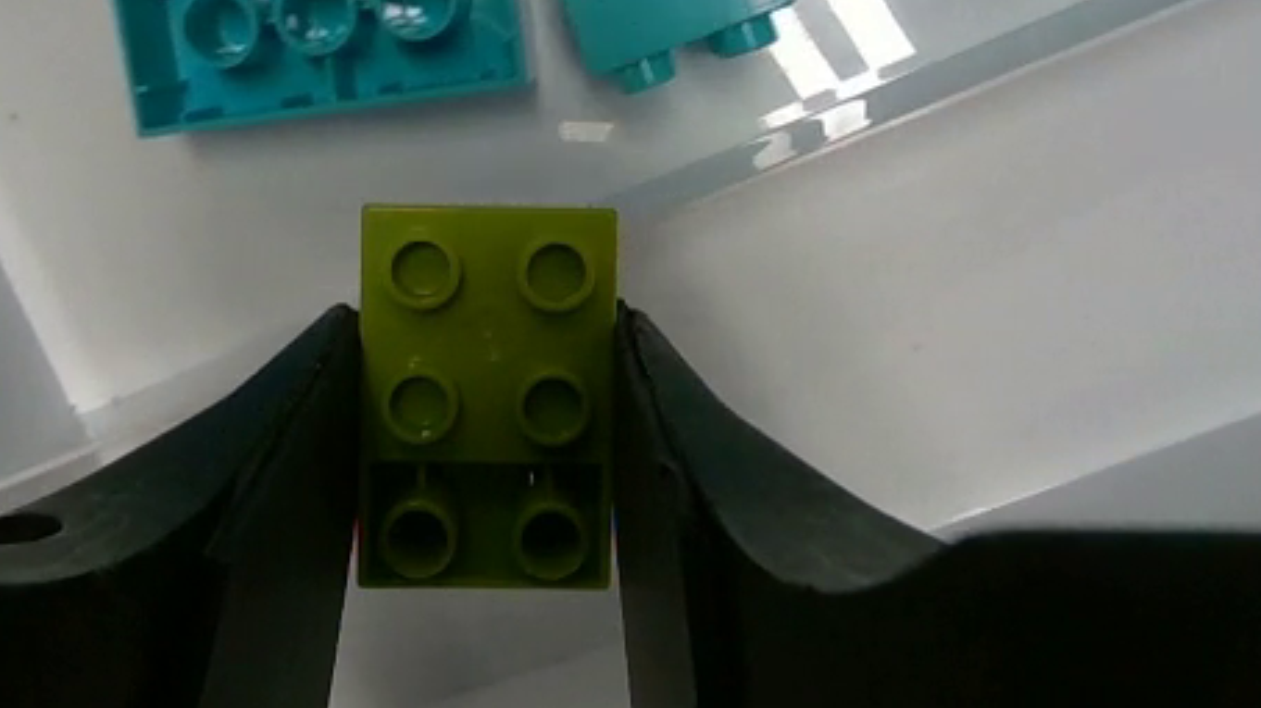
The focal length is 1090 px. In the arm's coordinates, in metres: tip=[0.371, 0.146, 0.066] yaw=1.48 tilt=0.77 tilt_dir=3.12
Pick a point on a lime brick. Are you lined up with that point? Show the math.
Lime brick: at (490, 301)
Spot straight below the gripper: (490, 334)
Offset right in the picture ≈ 0.001 m
Offset up in the picture ≈ 0.007 m
Picture right, in the arm's axes = (cos(yaw), sin(yaw)) = (cos(1.48), sin(1.48)) = (0.091, 0.996)
Picture up, in the arm's axes = (-sin(yaw), cos(yaw)) = (-0.996, 0.091)
Move = offset right × picture right + offset up × picture up = 0.001 × (0.091, 0.996) + 0.007 × (-0.996, 0.091) = (-0.007, 0.002) m
New position = tip + move = (0.371, 0.146) + (-0.007, 0.002) = (0.364, 0.148) m
Length of the move = √((-0.007)² + 0.002²) = 0.007 m
Lined up (within 0.02 m)? 0.007 < 0.02, so yes
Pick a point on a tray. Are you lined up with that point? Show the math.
Tray: at (76, 279)
Spot straight below the gripper: (490, 334)
Offset right in the picture ≈ -0.085 m
Offset up in the picture ≈ -0.003 m
Picture right, in the arm's axes = (cos(yaw), sin(yaw)) = (cos(1.48), sin(1.48)) = (0.091, 0.996)
Picture up, in the arm's axes = (-sin(yaw), cos(yaw)) = (-0.996, 0.091)
Move = offset right × picture right + offset up × picture up = -0.085 × (0.091, 0.996) + (-0.003) × (-0.996, 0.091) = (-0.005, -0.085) m
New position = tip + move = (0.371, 0.146) + (-0.005, -0.085) = (0.366, 0.061) m
Length of the move = √((-0.005)² + (-0.085)²) = 0.085 m
Lined up (within 0.02 m)? 0.085 ≥ 0.02, so no
